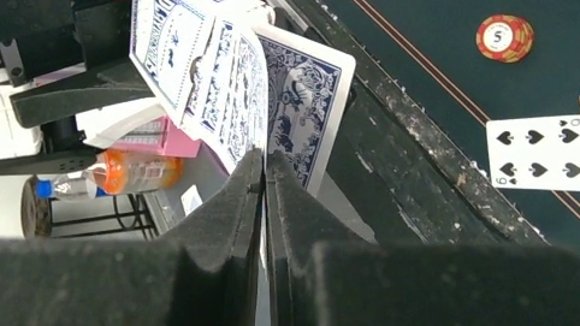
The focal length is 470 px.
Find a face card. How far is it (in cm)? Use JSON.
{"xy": [545, 153], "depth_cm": 41.4}
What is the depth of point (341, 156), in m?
0.604
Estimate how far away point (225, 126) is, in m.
0.210
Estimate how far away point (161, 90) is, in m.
0.260
